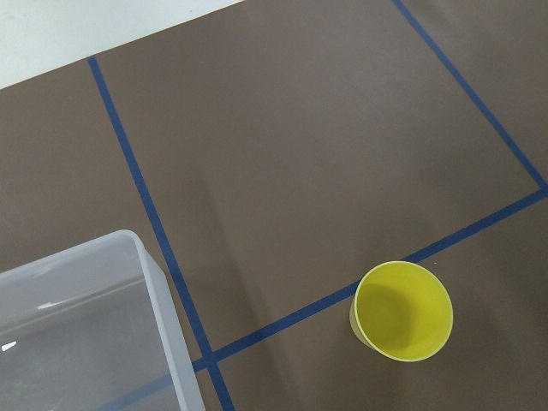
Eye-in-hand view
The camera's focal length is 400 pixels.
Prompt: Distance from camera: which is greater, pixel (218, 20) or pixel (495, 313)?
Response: pixel (218, 20)

